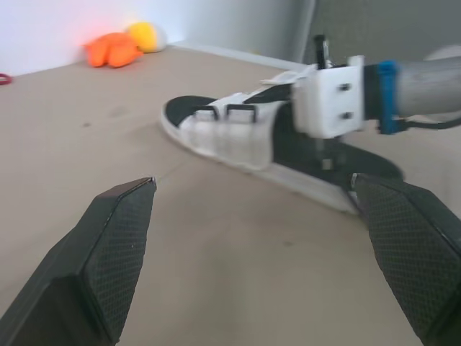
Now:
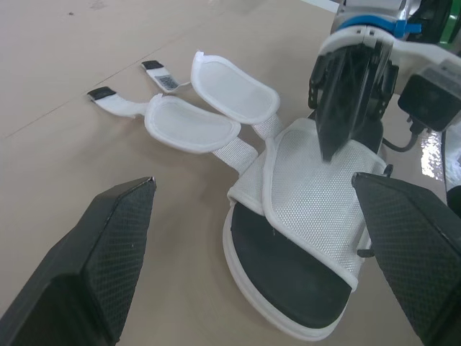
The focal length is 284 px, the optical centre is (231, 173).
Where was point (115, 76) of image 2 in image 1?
hidden
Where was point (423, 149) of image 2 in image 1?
out of view
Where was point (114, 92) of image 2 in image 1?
hidden
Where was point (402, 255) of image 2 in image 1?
on the gripper
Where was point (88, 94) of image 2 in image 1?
hidden
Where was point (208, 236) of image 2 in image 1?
out of view
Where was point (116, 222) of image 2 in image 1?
on the gripper
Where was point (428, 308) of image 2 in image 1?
on the gripper
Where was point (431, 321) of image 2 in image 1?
on the gripper
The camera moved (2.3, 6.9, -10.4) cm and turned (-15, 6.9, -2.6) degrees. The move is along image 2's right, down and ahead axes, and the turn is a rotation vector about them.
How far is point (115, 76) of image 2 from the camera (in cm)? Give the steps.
Match in image 1: hidden, so can't triangulate
Estimated depth ≈ 32.0 cm
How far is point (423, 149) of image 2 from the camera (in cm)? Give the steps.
Match in image 1: out of view, so can't triangulate
Estimated depth ≈ 32.7 cm
